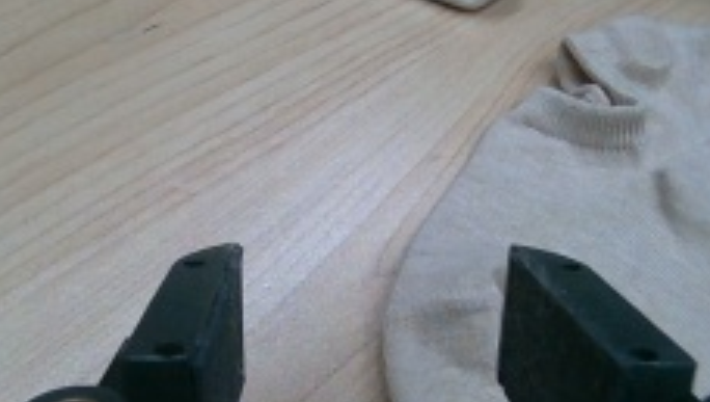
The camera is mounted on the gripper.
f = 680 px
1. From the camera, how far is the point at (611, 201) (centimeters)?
18.8 centimeters
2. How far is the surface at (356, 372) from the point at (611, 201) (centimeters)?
8.7 centimeters
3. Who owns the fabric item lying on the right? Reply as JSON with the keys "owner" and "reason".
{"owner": null, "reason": "The photo doesn't show who the fabric item belongs to."}
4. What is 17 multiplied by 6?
It's 102.
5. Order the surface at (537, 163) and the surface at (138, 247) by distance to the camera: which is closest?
the surface at (138, 247)
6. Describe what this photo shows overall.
Two dark gripper fingers reach in from the bottom of the view over a pale surface. A light greyish-beige piece of knitted fabric lies on the right, partly folded. A small part of another object can be seen at the top edge.
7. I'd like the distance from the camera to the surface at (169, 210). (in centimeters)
17.0 centimeters
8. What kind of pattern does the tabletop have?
It has a streaky wood-grain pattern.
